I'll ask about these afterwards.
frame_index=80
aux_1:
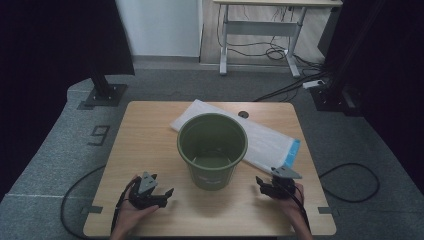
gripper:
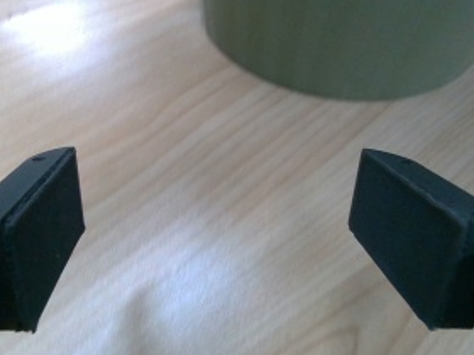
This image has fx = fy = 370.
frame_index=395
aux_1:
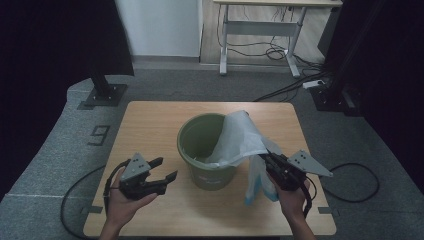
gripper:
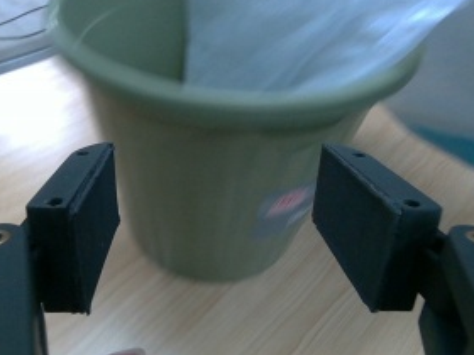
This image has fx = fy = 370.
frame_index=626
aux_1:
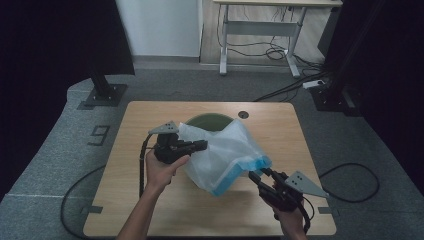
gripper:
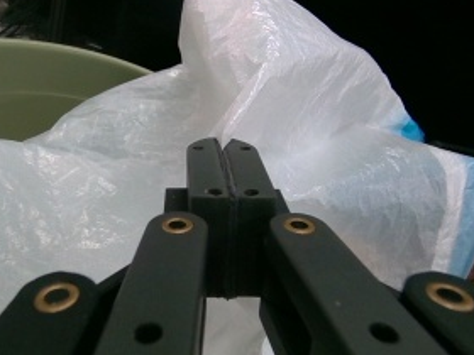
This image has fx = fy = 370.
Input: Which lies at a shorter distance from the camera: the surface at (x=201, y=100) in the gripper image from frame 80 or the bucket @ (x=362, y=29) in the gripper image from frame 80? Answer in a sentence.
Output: The bucket @ (x=362, y=29) in the gripper image from frame 80 is the nearer one.
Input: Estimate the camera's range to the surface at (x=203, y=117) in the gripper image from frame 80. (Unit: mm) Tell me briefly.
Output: Looks like 179 millimetres.
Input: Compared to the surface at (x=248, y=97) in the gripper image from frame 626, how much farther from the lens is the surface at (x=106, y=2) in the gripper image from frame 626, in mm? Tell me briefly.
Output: Approximately 1281 millimetres.
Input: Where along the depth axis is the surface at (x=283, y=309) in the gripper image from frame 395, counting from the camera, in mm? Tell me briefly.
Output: Close to 301 millimetres.
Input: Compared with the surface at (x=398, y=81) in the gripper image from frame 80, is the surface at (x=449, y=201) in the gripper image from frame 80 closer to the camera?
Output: yes
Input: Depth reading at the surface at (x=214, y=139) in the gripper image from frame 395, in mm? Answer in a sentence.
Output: It's roughly 177 millimetres from the lens.
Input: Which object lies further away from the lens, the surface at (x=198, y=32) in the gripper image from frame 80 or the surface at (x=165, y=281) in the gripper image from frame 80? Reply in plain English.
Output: Farther: the surface at (x=198, y=32) in the gripper image from frame 80
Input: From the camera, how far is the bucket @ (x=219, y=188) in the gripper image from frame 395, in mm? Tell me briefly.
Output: Estimated at 209 millimetres.
